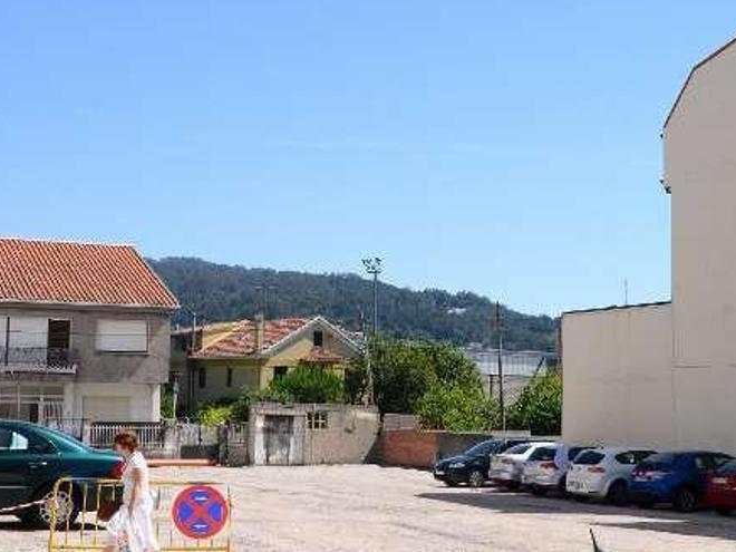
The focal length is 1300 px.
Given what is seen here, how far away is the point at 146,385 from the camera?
5941 centimetres

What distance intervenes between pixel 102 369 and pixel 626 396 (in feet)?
92.6

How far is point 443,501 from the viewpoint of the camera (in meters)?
29.7

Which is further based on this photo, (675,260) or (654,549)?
(675,260)

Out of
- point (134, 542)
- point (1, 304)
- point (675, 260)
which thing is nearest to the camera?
point (134, 542)

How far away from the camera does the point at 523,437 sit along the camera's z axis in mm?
41030

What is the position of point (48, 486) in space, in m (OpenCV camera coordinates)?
(-4.51, 2.97, 18.41)

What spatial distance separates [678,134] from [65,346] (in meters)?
32.3

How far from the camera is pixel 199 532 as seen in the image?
14388 mm

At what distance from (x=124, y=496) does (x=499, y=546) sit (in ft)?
21.0

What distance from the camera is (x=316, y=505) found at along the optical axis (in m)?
27.0

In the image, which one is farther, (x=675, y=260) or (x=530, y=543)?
(x=675, y=260)

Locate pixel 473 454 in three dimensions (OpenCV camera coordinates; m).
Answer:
(3.04, 5.15, 37.57)

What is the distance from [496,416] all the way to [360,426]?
8.19m

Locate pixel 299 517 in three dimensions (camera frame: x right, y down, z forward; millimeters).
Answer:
(-1220, 4304, 23181)

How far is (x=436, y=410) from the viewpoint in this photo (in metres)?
57.8

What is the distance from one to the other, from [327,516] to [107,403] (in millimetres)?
37683

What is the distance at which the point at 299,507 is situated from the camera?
26135 millimetres

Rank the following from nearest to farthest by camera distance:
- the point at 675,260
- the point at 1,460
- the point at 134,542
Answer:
the point at 134,542, the point at 1,460, the point at 675,260

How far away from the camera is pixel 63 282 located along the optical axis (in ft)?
195

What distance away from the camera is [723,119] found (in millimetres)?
34093

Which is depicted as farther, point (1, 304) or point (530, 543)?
point (1, 304)

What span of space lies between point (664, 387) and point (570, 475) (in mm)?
6418
